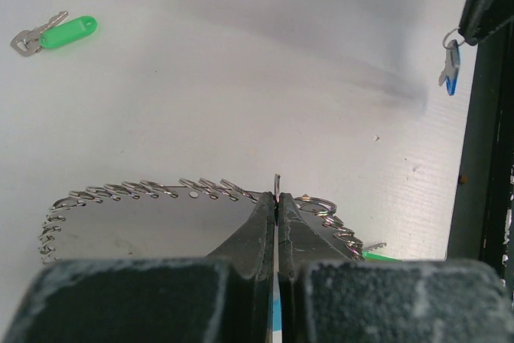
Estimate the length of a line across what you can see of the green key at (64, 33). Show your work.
Physical size ≈ 4.9 cm
Endpoints: (40, 43), (96, 21)
Apparent size = √((96 − 40)² + (43 − 21)²) = 60 px
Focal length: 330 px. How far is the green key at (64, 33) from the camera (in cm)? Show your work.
Distance = focal length × physical size / apparent size = 330 × 4.9 / 60 = 27.0 cm
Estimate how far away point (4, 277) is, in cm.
22.5
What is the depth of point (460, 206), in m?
0.268
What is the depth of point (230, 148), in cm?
25.9
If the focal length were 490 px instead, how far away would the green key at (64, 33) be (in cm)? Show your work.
Distance = focal length × physical size / apparent size = 490 × 4.9 / 60 = 40.0 cm
